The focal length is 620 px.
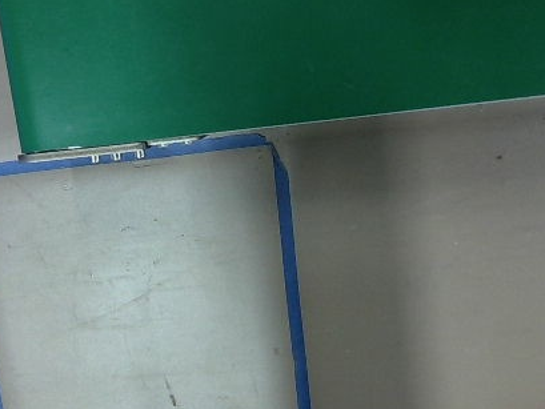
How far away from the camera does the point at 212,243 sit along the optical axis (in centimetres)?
46.0

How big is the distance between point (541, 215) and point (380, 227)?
120 millimetres

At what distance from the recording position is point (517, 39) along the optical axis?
15.03 inches

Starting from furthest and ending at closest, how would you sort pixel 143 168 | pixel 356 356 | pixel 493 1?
1. pixel 356 356
2. pixel 143 168
3. pixel 493 1

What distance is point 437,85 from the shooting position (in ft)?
1.255

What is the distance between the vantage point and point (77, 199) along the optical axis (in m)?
0.450

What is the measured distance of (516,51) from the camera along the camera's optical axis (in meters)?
0.383

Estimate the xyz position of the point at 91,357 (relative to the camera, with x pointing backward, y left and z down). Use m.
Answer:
(-0.468, 0.140, 0.118)

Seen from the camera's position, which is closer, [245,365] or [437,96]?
[437,96]

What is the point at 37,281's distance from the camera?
0.457 meters

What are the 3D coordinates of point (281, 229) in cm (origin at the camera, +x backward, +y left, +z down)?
(-46.2, -0.7, 1.9)

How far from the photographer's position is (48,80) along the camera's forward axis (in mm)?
370

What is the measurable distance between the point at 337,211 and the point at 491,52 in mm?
150

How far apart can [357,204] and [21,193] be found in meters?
0.248

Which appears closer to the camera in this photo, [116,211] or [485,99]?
[485,99]

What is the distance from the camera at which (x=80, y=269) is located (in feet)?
1.500

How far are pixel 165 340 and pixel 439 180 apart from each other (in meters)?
0.238

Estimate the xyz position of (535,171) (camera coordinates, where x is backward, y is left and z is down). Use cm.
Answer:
(-46.6, -19.3, -2.4)

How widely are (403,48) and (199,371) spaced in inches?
10.91

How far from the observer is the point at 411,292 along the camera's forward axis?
0.474 metres

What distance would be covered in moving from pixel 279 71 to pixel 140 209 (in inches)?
6.02

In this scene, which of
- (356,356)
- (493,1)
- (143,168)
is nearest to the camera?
(493,1)

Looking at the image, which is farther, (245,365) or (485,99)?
(245,365)
